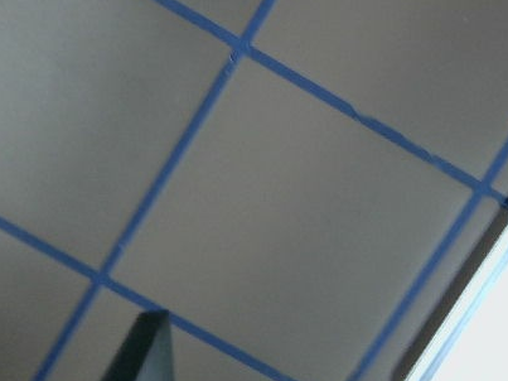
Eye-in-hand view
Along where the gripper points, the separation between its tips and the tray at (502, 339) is 33.6 centimetres.
